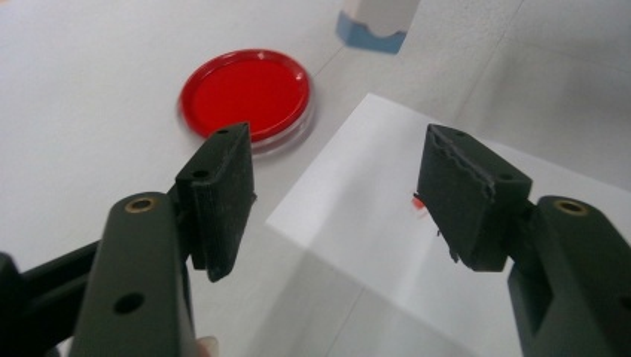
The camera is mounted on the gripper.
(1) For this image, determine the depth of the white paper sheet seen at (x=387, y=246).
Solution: 14.7 cm
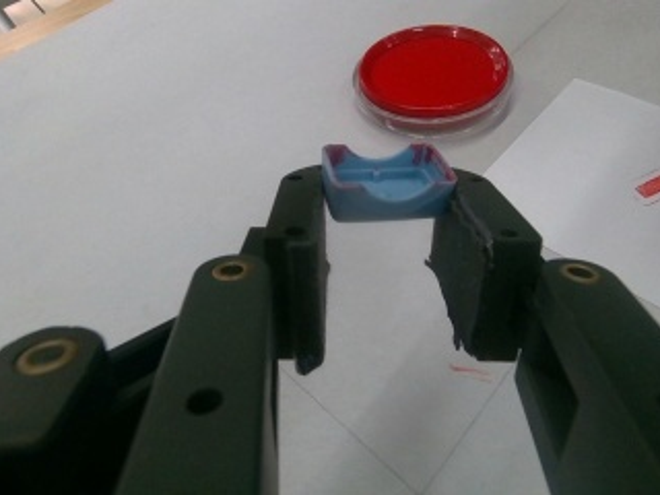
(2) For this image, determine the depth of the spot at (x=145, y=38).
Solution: 31.6 cm
